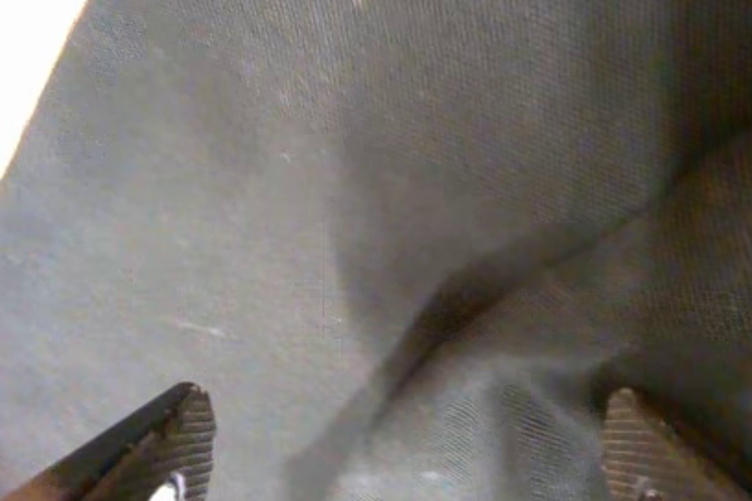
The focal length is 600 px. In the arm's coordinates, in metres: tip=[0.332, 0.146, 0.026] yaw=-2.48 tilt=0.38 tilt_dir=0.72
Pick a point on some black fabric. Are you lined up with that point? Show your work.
Black fabric: pixel (505, 142)
Going straight down, the gripper lands at: (471, 299)
Error right in the picture ≈ 0.005 m
Error up in the picture ≈ 0.036 m
Picture right, in the arm's axes = (cos(yaw), sin(yaw)) = (cos(-2.48), sin(-2.48)) = (-0.789, -0.614)
Picture up, in the arm's axes = (-sin(yaw), cos(yaw)) = (0.614, -0.789)
Move = error right × picture right + error up × picture up = 0.005 × (-0.789, -0.614) + 0.036 × (0.614, -0.789) = (0.018, -0.031) m
Target = tip + move = (0.332, 0.146) + (0.018, -0.031) = (0.350, 0.115) m
Distance to move = √(0.018² + (-0.031)²) = 0.036 m
Lined up (within 0.02 m)? 0.036 ≥ 0.02, so no
